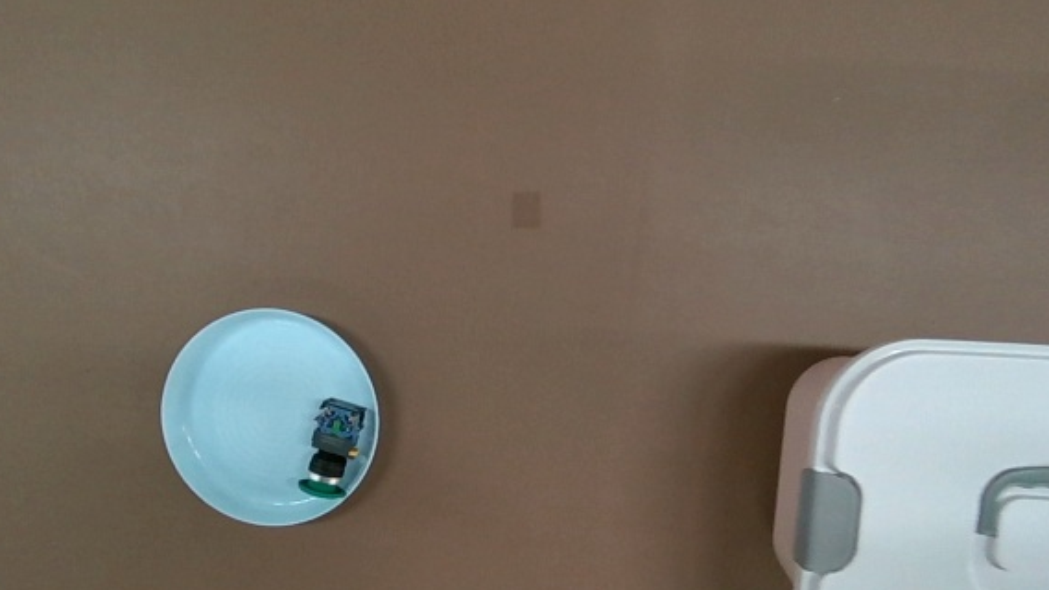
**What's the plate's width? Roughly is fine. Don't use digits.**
nineteen centimetres

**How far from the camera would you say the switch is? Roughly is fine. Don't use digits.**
fifty-eight centimetres

